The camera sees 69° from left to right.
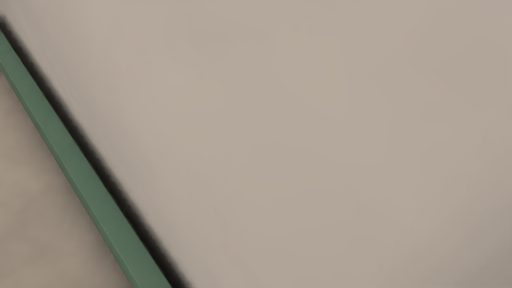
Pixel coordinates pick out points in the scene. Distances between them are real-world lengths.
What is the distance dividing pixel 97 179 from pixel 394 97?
46.7cm

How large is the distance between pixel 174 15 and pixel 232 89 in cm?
4.6

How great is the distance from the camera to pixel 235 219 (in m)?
0.218

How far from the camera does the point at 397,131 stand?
0.100 meters

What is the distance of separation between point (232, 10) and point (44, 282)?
1.622ft

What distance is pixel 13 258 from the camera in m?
0.500

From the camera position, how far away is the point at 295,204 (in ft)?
0.517

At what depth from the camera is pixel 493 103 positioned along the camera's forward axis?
7.7 centimetres

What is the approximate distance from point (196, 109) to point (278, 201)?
0.066m

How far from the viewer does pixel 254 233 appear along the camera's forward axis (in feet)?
0.673

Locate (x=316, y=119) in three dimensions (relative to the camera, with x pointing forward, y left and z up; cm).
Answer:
(12.3, -2.0, 0.8)

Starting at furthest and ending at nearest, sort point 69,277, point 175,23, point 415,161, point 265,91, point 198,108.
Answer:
point 69,277 → point 198,108 → point 175,23 → point 265,91 → point 415,161

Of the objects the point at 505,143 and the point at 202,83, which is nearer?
the point at 505,143

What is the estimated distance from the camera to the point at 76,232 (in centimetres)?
53.4

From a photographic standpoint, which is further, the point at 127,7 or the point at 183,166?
the point at 183,166

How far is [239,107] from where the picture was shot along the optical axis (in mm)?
159

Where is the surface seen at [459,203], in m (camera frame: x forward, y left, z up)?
(0.094, -0.051, -0.015)

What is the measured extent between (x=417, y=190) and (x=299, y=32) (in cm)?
5.7

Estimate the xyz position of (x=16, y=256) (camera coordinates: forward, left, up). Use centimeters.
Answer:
(50.2, 32.1, -15.1)

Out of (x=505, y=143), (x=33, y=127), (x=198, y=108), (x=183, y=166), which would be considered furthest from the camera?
(x=33, y=127)

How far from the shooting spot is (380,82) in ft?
0.318

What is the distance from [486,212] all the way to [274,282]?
0.146m
